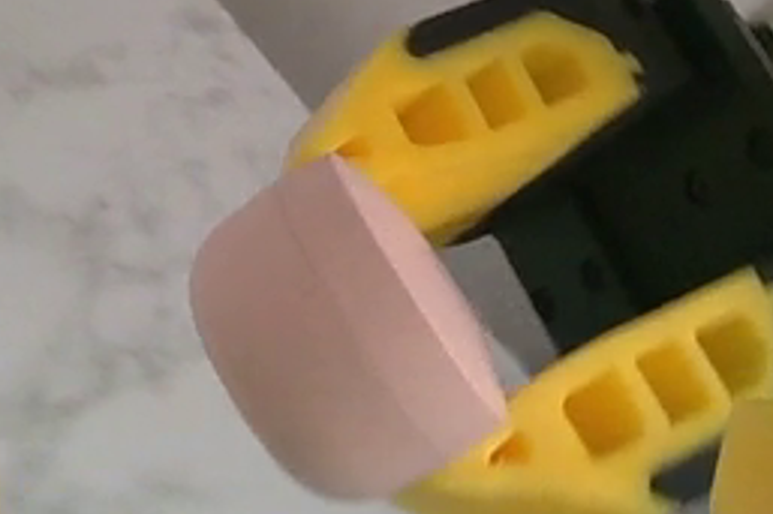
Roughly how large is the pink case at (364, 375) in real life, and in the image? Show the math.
Actual size ≈ 3.6 cm
Endpoints: (255, 199), (425, 472)
Size in pixels = √((425 − 255)² + (472 − 199)²) = 322 px
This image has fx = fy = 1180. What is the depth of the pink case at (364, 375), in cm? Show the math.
Depth = focal length × actual size / size in pixels = 1180 × 3.6 / 322 = 13.2 cm
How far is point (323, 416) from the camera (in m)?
0.13
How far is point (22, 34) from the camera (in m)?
0.61
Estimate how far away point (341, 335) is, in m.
0.13
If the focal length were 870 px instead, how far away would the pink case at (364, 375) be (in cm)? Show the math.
Depth = focal length × actual size / size in pixels = 870 × 3.6 / 322 = 9.7 cm
